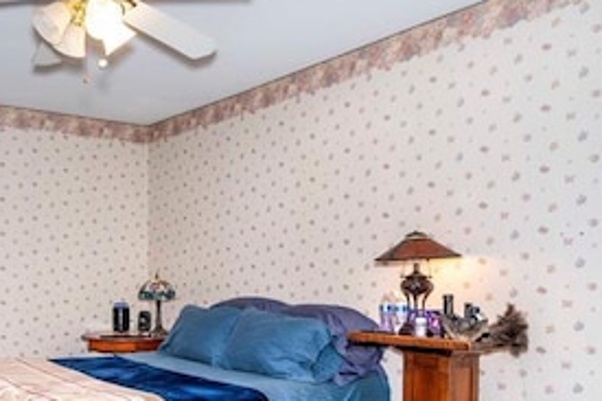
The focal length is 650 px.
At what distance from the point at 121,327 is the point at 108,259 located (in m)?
0.64

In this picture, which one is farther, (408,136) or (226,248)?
(226,248)

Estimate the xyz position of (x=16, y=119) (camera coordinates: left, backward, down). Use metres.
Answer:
(2.27, -5.03, -0.67)

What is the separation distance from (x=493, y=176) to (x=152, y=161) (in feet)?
10.5

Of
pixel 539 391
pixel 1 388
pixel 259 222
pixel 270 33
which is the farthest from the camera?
pixel 259 222

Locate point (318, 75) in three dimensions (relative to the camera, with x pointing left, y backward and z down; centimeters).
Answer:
(-7, -449, -78)

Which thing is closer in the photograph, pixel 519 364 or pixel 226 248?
pixel 519 364

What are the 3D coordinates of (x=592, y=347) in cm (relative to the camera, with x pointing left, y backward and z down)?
(-124, -318, 67)

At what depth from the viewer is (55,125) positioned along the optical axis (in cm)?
527

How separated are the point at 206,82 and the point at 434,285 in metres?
2.11

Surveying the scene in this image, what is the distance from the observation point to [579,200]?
3.29 metres

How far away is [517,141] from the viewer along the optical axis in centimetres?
353

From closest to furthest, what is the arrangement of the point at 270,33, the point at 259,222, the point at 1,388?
the point at 1,388, the point at 270,33, the point at 259,222

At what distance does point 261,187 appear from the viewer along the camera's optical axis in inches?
190

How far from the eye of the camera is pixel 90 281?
536 centimetres

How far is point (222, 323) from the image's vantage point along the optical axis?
404 centimetres

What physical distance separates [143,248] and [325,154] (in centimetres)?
217

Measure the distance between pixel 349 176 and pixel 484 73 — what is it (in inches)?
37.3

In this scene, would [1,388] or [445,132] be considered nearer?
[1,388]

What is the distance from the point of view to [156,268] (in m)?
5.69

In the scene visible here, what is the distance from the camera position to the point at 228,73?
14.9 ft

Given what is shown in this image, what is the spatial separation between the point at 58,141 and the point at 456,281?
3354mm

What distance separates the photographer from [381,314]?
3.81 m
